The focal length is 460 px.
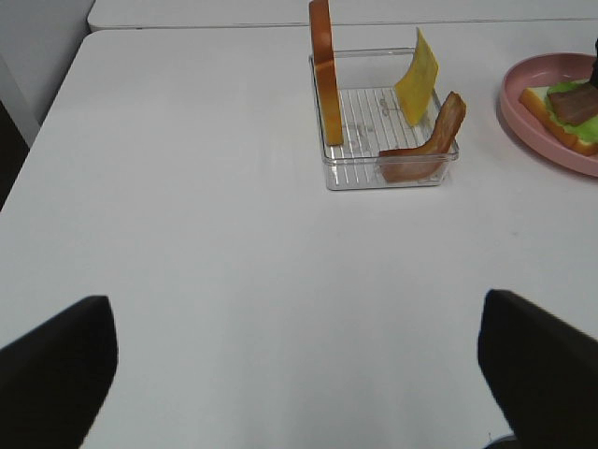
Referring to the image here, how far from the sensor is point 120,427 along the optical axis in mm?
333

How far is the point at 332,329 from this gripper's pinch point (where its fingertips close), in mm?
272

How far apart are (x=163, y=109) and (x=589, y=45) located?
0.59 metres

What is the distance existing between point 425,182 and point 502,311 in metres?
0.39

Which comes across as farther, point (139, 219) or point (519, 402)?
point (139, 219)

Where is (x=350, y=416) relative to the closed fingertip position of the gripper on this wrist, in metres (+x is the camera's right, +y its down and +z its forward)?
(0.039, 0.123, 0.217)

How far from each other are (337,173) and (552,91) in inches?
11.04

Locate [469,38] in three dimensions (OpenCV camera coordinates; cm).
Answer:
(24.9, -23.8, 67.2)

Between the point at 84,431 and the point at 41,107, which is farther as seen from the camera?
the point at 41,107

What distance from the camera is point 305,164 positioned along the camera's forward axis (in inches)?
20.02

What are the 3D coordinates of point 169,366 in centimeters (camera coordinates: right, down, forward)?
(-10.0, 12.7, 36.3)

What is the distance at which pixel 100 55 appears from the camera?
2.124ft

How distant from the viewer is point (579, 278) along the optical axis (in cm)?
41.3

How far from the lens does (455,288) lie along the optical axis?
0.41 meters

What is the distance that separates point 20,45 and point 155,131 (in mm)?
190

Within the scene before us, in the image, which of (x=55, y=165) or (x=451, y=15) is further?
(x=451, y=15)

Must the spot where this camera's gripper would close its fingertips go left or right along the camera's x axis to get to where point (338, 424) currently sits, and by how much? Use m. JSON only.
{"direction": "right", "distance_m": 0.030}

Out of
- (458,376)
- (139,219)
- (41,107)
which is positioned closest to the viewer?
(458,376)

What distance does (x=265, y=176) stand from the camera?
0.50 metres

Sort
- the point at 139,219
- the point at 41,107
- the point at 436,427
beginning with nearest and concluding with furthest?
the point at 436,427
the point at 139,219
the point at 41,107

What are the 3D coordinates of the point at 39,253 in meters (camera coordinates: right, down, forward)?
(-0.239, 0.046, 0.432)

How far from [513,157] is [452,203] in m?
0.10

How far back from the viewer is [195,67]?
62.8 cm

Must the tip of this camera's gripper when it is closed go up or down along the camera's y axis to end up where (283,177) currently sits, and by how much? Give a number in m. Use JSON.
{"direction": "up", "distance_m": 0.060}

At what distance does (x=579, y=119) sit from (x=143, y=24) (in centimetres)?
59.9

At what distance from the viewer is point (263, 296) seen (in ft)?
1.32

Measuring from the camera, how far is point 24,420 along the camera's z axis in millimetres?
83
